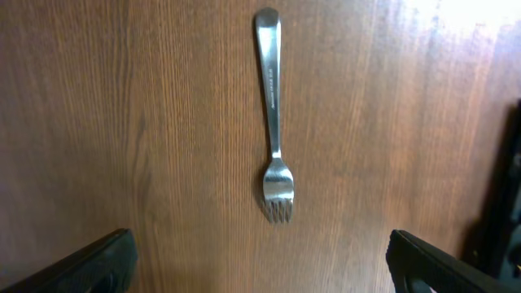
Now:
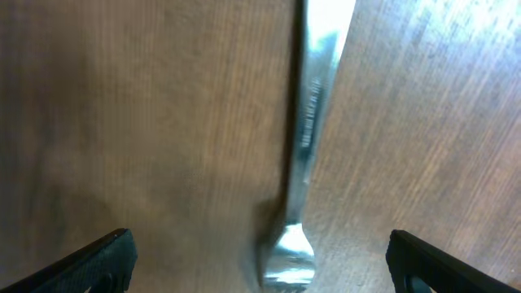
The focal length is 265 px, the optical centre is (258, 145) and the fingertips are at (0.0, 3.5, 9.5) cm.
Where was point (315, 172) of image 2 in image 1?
[284, 124]
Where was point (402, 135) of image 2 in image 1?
[330, 94]
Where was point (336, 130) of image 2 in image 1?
[290, 97]
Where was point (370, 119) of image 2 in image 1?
[308, 88]
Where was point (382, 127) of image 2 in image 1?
[317, 92]
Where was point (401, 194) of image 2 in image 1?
[342, 132]
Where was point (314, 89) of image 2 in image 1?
[270, 75]
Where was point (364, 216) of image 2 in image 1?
[323, 150]
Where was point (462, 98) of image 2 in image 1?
[359, 66]
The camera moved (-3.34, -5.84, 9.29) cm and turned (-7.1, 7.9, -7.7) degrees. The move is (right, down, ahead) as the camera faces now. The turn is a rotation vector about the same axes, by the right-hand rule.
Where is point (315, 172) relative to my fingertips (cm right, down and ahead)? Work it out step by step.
Same point in image 1: (284, 124)
Lens distortion: small
Without the rotation = (284, 124) rotated by (7.1, -7.9, 7.7) degrees = (252, 92)
Disparity in y = 92 - 172 = -80 px
Pixels from centre = 92 - 145 = -53 px
Depth = (focal length × move down - pixels from centre × move ahead) / disparity = (265 × (-5.84) - (-53) × 9.29) / (-80) = (-1547.6 - (-492.37)) / (-80) = -1055.23 / (-80) = 13.2 cm
Right of the camera = (x - centre x) × depth / focal length = (315 - 258) × 13.2 / 265 = 2.8 cm
Down from the camera = (y - centre y) × depth / focal length = (172 - 145) × 13.2 / 265 = 1.3 cm
Offset = (right, down, depth) - fingertips = (2.8, 1.3, 13.2) - (0.0, 3.5, 9.5) = (2.8, -2.2, 3.7) cm
Is that point where the fingertips would close? no
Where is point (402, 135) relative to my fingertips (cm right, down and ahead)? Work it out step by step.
Same point in image 1: (330, 94)
Lens distortion: small
Without the rotation = (330, 94) rotated by (7.1, -7.9, 7.7) degrees = (302, 69)
Disparity in x = 302 - 402 = -100 px
Pixels from centre = 302 - 258 = 44 px
Depth = (focal length × move right - pixels from centre × move ahead) / disparity = (265 × (-3.34) - 44 × 9.29) / (-100) = (-885.1 - 408.76) / (-100) = -1293.86 / (-100) = 12.9 cm
Right of the camera = (x - centre x) × depth / focal length = (402 - 258) × 12.9 / 265 = 7.0 cm
Down from the camera = (y - centre y) × depth / focal length = (135 - 145) × 12.9 / 265 = -0.5 cm
Offset = (right, down, depth) - fingertips = (7.0, -0.5, 12.9) - (0.0, 3.5, 9.5) = (7.0, -4.0, 3.4) cm
Is that point where the fingertips would close? no
